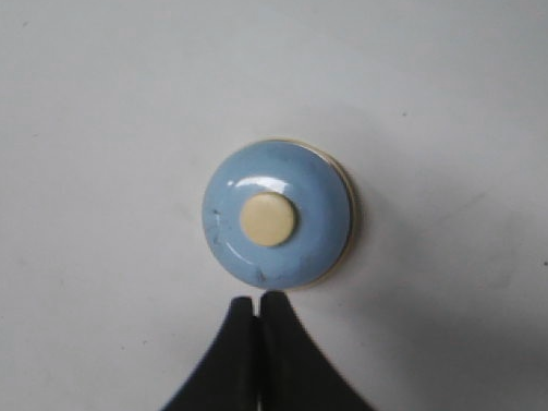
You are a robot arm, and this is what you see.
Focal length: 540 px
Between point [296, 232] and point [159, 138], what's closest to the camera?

point [296, 232]

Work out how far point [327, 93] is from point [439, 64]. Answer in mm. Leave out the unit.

48

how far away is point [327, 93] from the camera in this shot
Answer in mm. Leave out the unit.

232

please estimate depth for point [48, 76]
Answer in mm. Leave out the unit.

246

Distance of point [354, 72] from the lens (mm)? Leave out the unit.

231

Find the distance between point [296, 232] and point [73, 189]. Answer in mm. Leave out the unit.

112

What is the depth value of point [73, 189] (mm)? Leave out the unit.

244

